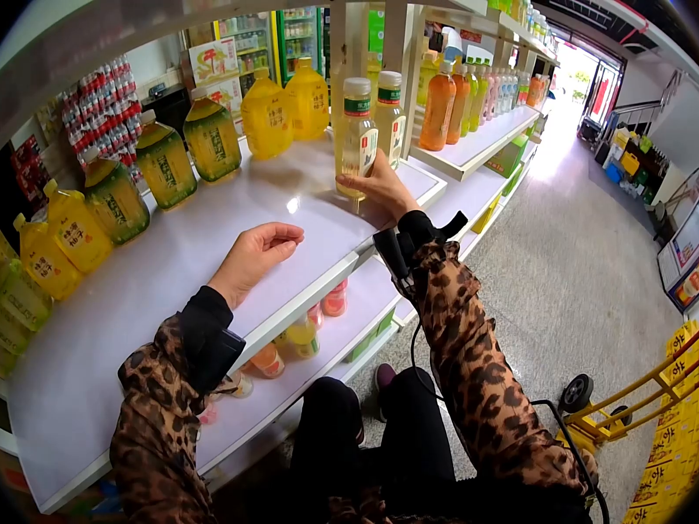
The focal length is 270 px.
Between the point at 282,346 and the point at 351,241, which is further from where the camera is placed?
the point at 282,346

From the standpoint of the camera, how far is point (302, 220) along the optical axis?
426 millimetres

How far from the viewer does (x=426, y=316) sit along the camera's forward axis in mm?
329

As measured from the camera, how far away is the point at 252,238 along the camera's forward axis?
31.4cm

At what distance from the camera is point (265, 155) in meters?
0.537

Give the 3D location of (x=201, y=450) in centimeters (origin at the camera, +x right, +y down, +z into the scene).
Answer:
(-36.4, 46.0, 45.9)

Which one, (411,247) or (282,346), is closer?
(411,247)

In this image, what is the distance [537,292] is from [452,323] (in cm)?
139.8

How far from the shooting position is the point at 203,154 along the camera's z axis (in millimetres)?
426

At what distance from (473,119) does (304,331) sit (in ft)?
2.438

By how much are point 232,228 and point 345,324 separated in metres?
0.417

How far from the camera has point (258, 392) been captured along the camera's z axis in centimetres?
57.5

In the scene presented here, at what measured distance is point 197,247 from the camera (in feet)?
1.243

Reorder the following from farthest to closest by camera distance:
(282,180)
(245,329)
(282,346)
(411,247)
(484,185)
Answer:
(484,185) > (282,346) > (282,180) > (411,247) > (245,329)

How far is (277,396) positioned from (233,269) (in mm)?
438

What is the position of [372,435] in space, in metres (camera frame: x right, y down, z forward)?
(0.088, 0.677, 0.889)

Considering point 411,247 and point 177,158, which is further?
point 177,158

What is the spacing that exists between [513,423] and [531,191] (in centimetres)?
234.3

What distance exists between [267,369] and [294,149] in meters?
0.503

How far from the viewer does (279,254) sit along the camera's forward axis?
0.328 meters

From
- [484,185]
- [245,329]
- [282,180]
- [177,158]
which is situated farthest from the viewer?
[484,185]

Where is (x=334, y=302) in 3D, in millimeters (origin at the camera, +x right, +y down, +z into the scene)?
(-39, 102, 677)

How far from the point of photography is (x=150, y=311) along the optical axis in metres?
0.330
